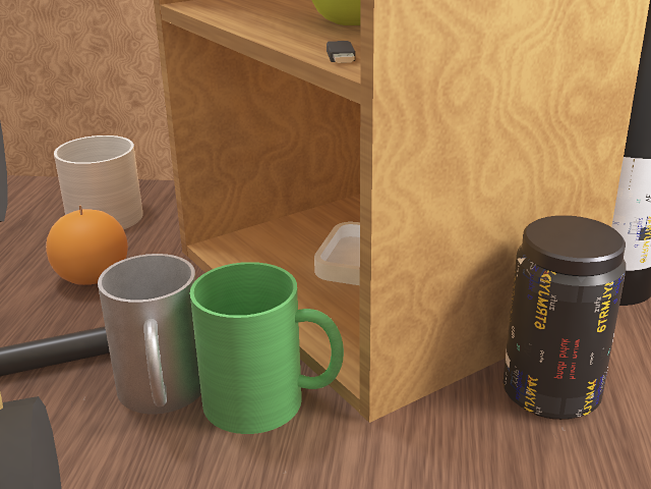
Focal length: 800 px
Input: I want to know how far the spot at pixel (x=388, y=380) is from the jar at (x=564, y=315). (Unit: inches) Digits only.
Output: 5.7
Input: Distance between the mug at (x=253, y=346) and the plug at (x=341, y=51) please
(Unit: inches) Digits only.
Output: 8.8
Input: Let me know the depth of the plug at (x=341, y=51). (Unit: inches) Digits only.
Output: 22.4
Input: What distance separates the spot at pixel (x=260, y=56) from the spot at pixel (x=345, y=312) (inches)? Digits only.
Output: 10.2
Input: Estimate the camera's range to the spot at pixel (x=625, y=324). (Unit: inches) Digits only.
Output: 29.8
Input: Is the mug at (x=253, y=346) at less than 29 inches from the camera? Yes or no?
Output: yes
